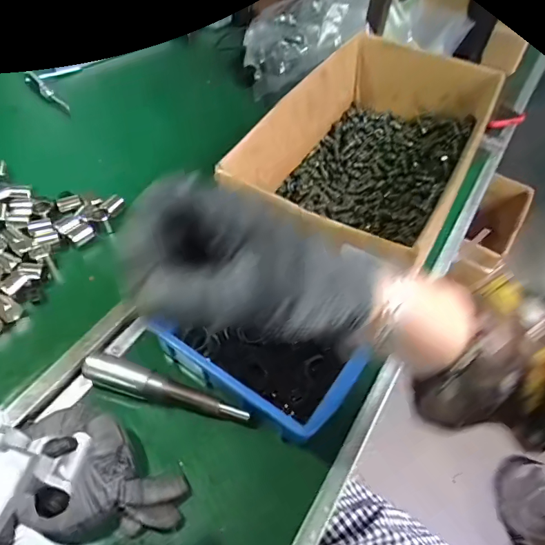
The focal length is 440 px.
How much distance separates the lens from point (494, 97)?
59.5 centimetres

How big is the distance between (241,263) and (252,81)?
0.682m

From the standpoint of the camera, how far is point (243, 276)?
0.670ft

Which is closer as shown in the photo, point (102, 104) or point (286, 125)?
point (286, 125)

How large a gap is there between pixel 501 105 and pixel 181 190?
104.9 cm

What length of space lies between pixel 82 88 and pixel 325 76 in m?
0.478

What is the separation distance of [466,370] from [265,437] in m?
0.225

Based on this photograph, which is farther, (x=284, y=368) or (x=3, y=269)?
(x=3, y=269)

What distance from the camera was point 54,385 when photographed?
434 mm

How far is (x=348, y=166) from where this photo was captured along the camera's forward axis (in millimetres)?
666

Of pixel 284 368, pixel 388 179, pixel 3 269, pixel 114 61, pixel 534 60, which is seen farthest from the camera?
pixel 534 60

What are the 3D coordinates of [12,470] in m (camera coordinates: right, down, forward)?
(-0.134, 0.102, 0.226)

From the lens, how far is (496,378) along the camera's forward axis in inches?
10.22

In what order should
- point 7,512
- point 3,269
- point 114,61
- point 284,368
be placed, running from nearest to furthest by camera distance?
point 7,512 < point 284,368 < point 3,269 < point 114,61

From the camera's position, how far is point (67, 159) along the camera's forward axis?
0.852 meters

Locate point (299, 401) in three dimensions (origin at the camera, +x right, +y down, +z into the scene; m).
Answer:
(0.026, 0.124, 0.419)

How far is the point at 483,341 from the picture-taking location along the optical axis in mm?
258

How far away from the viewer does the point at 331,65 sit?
619mm

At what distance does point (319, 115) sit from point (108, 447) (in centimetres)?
51.1

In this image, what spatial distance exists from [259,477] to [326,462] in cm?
6.4

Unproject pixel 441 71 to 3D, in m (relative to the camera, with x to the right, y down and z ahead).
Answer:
(0.245, -0.292, 0.637)

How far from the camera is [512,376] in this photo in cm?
26.1

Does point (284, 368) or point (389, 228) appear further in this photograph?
point (389, 228)
